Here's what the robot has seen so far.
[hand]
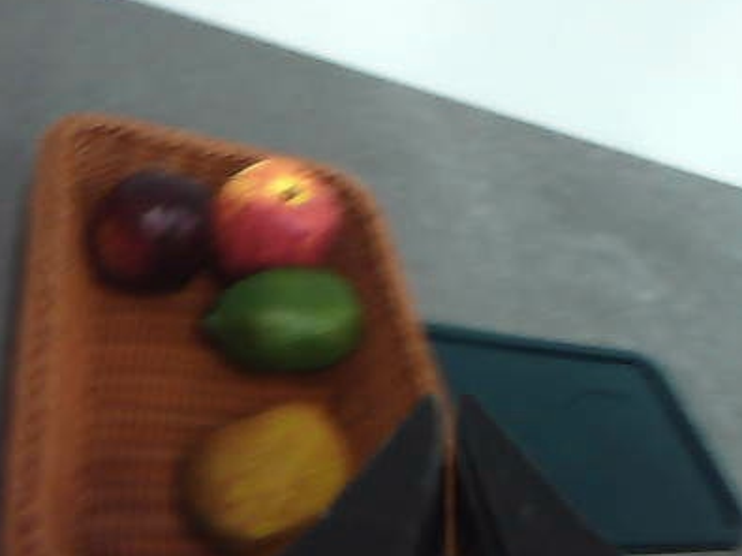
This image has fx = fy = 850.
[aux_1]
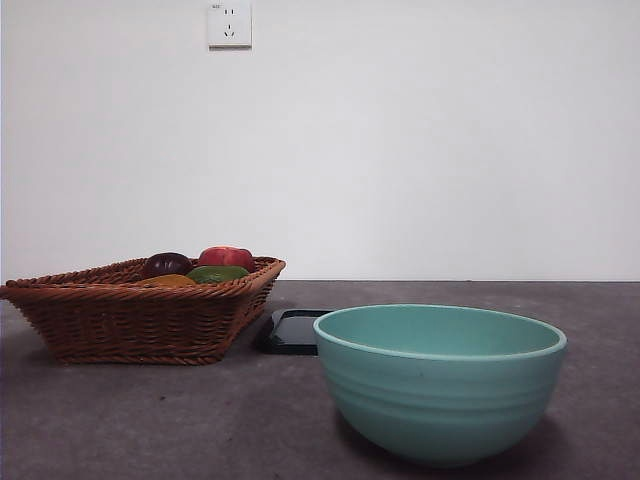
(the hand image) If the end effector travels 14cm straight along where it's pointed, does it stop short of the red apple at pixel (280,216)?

yes

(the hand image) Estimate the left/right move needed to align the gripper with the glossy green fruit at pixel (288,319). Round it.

8cm to the left, more or less.

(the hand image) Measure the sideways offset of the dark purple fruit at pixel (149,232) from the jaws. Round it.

Something like 15cm to the left.

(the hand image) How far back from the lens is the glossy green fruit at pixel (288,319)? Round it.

The camera is 43cm from the glossy green fruit at pixel (288,319).

